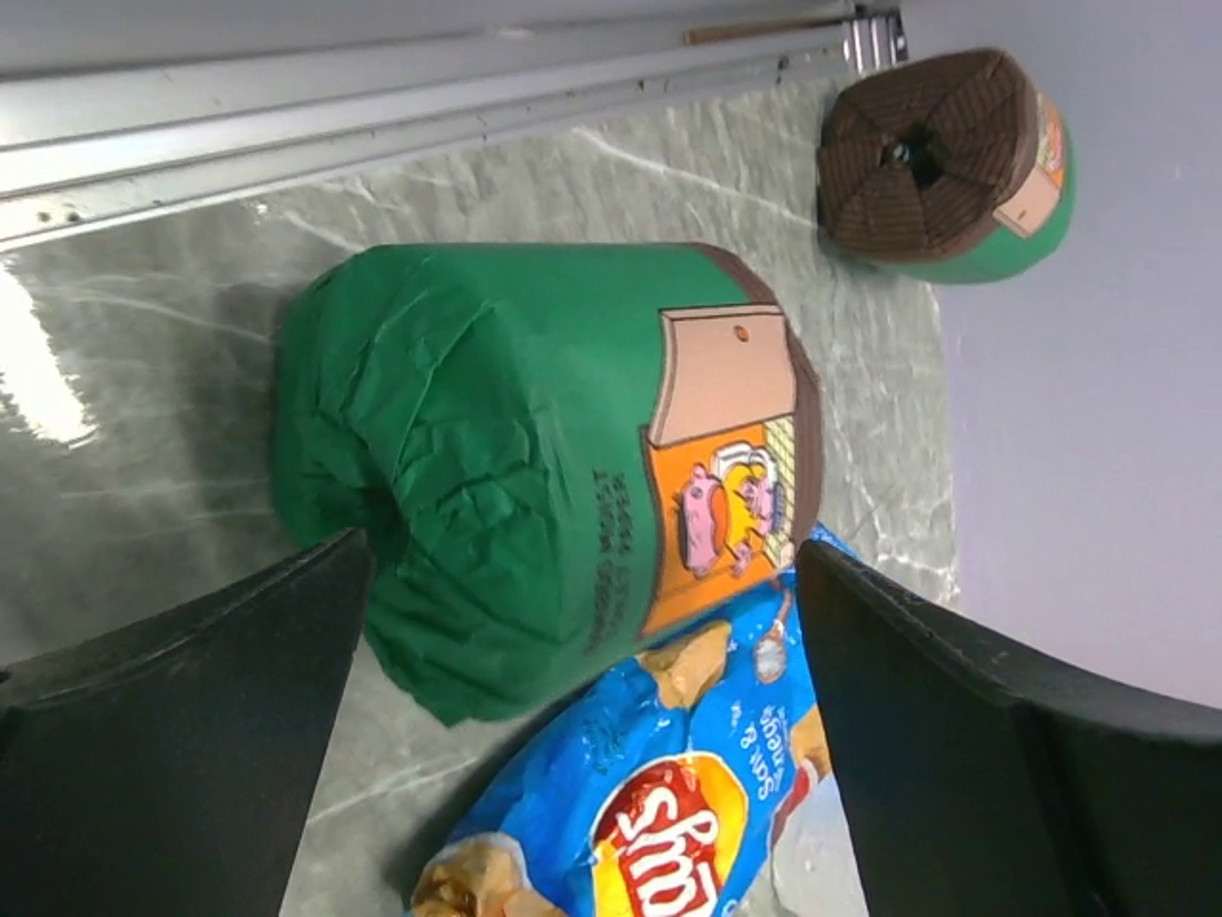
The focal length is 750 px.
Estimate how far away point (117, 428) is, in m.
0.181
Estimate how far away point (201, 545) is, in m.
0.196
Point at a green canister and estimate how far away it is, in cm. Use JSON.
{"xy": [516, 478], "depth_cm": 13.9}
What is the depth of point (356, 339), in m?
0.153
